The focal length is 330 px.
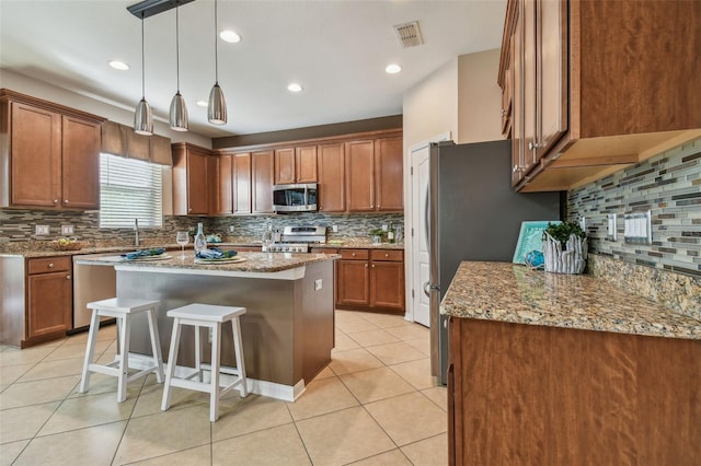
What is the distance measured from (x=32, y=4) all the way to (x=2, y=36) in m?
0.72

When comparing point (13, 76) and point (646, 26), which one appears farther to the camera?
point (13, 76)

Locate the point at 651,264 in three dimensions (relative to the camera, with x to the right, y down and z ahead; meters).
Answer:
(0.97, 0.10, 1.06)

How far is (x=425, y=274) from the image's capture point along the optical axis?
3.74 meters

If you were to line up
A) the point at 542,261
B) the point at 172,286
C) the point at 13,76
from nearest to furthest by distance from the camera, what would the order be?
the point at 542,261 → the point at 172,286 → the point at 13,76

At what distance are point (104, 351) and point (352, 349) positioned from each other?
2.31 meters

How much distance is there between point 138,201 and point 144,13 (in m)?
2.99

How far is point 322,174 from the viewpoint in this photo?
495cm

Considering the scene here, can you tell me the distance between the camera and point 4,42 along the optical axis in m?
2.86

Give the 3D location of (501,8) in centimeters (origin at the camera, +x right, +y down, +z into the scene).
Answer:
(114, -171, 250)

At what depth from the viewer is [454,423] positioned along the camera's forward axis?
101 cm

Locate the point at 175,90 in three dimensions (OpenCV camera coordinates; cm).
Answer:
(-206, -169, 389)

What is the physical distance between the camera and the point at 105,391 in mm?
2281

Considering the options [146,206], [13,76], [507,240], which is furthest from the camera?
[146,206]

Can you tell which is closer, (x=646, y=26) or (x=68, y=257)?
(x=646, y=26)

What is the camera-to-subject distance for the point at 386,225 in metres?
4.85

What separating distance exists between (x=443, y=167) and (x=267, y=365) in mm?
1800

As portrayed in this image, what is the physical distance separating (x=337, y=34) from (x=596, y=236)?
2.50 m

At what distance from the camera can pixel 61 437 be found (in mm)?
1768

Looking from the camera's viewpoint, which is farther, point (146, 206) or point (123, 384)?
point (146, 206)

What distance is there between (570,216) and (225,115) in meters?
2.32

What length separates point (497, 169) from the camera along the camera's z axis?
2.17m

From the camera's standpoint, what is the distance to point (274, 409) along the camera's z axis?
6.72ft
